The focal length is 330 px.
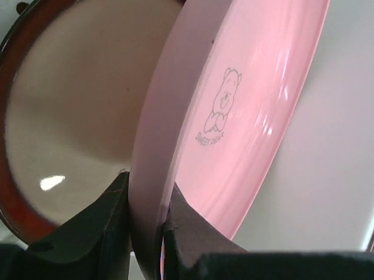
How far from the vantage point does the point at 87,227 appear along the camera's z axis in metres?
0.085

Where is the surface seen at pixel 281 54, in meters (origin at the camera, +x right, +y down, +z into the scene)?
(0.063, -0.057, 0.221)

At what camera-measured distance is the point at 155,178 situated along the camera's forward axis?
0.092m

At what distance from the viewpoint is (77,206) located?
0.712 ft

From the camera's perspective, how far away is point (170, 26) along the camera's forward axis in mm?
215

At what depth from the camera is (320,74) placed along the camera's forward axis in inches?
9.98

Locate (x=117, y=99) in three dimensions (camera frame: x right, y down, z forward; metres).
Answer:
(-0.045, -0.026, 0.210)

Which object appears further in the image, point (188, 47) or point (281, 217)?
point (281, 217)

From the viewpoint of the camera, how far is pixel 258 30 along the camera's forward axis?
18.5 centimetres

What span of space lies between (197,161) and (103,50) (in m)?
0.086

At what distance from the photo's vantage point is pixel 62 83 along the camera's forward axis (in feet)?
0.596

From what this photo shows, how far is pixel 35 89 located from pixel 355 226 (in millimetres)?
218

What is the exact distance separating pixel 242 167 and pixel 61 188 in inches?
4.89

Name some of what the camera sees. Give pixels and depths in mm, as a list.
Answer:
- maroon-rimmed cream plate (71,98): 189 mm

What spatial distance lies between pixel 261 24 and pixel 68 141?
0.132 metres

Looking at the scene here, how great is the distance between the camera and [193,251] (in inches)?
2.75

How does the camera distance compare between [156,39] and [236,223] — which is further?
[236,223]

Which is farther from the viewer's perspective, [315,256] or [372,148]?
[372,148]
